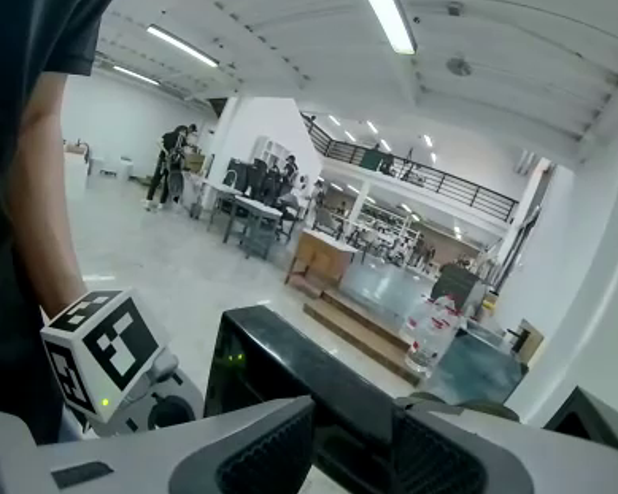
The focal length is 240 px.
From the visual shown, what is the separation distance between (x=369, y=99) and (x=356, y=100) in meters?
0.19

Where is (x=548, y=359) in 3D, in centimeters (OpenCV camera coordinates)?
(131.1, 59.3, 83.2)

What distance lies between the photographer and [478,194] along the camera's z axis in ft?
17.86

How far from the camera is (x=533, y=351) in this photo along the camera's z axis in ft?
3.15

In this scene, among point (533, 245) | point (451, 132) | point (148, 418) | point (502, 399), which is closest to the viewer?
point (148, 418)

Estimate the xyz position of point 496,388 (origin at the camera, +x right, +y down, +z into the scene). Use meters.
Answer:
(1.081, 0.813, 0.988)

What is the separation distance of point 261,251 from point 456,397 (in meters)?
2.99

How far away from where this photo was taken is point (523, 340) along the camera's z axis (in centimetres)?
109.2

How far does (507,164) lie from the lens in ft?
16.49

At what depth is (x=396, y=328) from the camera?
229.1 cm

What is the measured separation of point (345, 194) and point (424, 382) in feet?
17.05

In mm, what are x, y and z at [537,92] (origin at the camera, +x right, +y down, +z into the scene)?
(1849, -1428, 1350)

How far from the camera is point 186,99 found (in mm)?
5344

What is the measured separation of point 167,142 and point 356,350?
3.89 metres

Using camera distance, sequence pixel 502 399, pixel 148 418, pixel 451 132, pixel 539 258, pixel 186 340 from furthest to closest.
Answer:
1. pixel 451 132
2. pixel 539 258
3. pixel 186 340
4. pixel 502 399
5. pixel 148 418

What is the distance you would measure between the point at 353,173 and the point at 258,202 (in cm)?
277.0

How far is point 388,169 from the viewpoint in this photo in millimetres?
5486

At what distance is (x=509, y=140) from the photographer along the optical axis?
6.315ft

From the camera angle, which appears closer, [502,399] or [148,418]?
[148,418]

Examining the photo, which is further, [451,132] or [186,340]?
[451,132]

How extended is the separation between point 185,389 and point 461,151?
7.39 metres

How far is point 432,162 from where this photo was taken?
5948mm

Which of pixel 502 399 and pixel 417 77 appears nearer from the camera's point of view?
pixel 502 399
